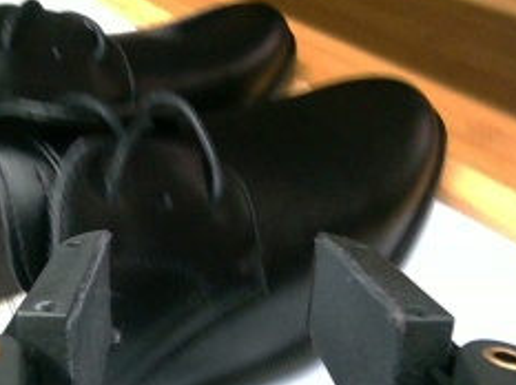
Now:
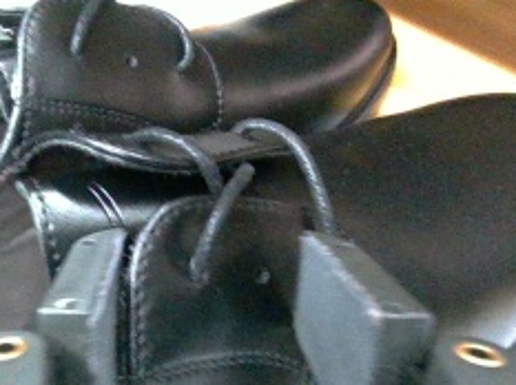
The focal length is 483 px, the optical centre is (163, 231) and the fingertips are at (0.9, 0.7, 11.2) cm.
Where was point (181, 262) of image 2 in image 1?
[98, 183]
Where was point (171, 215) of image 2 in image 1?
[90, 155]
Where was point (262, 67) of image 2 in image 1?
[172, 61]
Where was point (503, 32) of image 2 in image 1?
[384, 31]
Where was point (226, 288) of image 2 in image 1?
[136, 209]
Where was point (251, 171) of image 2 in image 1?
[147, 120]
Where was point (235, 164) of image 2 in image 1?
[133, 116]
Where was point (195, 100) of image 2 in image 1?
[112, 85]
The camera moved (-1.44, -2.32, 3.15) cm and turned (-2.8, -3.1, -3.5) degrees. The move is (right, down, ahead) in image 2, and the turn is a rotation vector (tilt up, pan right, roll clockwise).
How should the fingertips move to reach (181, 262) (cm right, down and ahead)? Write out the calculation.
Same point in image 1: (98, 183)
Lens distortion: small
Without the rotation = (98, 183) rotated by (2.8, 3.1, 3.5) degrees = (128, 156)
Disparity in y = 156 − 262 = -106 px
Pixels from centre = 156 − 231 = -75 px
Depth = (focal length × move down − pixels from centre × move ahead) / disparity = (483 × (-2.32) − (-75) × 3.15) / (-106) = (-1120.56 − (-236.25)) / (-106) = -884.31 / (-106) = 8.3 cm
Right of the camera = (x − centre x) × depth / focal length = (181 − 163) × 8.3 / 483 = 0.3 cm
Down from the camera = (y − centre y) × depth / focal length = (262 − 231) × 8.3 / 483 = 0.5 cm
Offset = (right, down, depth) − fingertips = (0.3, 0.5, 8.3) − (0.9, 0.7, 11.2) = (-0.6, -0.2, -2.9) cm
Is that point where the fingertips would close? maybe
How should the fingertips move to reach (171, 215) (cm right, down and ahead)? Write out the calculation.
Same point in image 1: (90, 155)
Lens distortion: small
Without the rotation = (90, 155) rotated by (2.8, 3.1, 3.5) degrees = (121, 128)
Disparity in y = 128 − 215 = -87 px
Pixels from centre = 128 − 231 = -103 px
Depth = (focal length × move down − pixels from centre × move ahead) / disparity = (483 × (-2.32) − (-103) × 3.15) / (-87) = (-1120.56 − (-324.45)) / (-87) = -796.11 / (-87) = 9.2 cm
Right of the camera = (x − centre x) × depth / focal length = (171 − 163) × 9.2 / 483 = 0.2 cm
Down from the camera = (y − centre y) × depth / focal length = (215 − 231) × 9.2 / 483 = -0.3 cm
Offset = (right, down, depth) − fingertips = (0.2, -0.3, 9.2) − (0.9, 0.7, 11.2) = (-0.7, -1.0, -2.0) cm
Is that point where the fingertips would close? maybe
